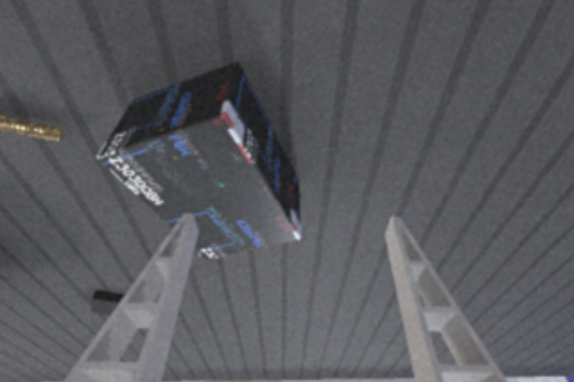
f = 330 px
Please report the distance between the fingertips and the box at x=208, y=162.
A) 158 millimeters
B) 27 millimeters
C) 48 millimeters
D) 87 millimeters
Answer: C)
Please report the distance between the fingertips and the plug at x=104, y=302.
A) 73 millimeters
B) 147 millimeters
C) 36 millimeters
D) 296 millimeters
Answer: D)
